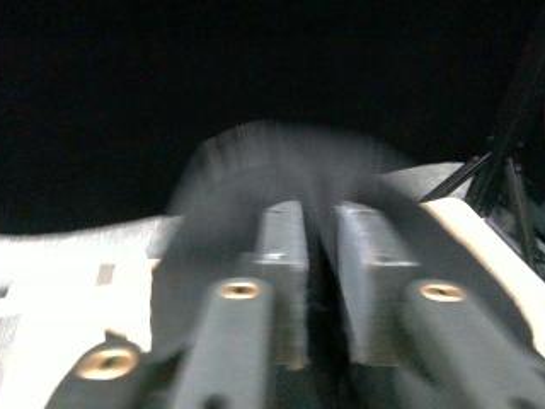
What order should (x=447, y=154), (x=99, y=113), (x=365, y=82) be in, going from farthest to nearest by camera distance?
(x=447, y=154)
(x=365, y=82)
(x=99, y=113)

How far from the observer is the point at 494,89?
1.16m

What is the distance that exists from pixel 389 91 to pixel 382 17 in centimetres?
21.3

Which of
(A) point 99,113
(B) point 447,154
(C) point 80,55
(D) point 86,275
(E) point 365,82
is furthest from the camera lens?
(B) point 447,154

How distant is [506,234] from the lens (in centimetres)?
136.5

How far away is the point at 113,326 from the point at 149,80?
0.68 meters

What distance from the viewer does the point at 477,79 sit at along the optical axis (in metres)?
1.12

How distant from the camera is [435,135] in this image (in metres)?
1.23

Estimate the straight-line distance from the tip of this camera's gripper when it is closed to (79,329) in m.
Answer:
0.40

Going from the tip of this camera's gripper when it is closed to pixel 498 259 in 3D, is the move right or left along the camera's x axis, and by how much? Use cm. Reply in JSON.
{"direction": "right", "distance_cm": 27.9}

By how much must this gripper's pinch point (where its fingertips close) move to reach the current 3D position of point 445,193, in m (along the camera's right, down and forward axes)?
(0.622, -0.047, 1.224)

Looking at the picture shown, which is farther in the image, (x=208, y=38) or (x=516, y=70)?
(x=516, y=70)

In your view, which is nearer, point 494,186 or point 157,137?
point 157,137

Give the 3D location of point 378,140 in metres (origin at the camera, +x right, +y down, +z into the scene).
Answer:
(0.346, -0.208, 1.193)

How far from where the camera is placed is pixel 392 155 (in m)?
1.25

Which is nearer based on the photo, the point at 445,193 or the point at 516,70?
the point at 516,70

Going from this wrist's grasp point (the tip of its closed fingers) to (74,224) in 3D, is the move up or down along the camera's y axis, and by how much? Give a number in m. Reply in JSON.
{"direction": "down", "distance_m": 0.054}

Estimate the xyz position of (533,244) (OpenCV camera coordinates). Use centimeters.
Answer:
(91.7, 14.0, 126.5)

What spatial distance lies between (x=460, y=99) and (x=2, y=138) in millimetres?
1304

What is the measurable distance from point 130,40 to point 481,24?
0.93 metres

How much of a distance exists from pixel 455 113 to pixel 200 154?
2.727ft

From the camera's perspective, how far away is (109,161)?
103.1 centimetres

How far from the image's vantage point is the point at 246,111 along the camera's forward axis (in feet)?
3.36

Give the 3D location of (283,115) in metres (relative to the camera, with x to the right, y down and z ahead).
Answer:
(0.032, -0.256, 1.058)

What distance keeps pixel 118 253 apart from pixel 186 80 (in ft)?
1.91

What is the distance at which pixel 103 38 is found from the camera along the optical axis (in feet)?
2.74

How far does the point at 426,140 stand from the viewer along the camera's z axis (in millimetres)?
1239
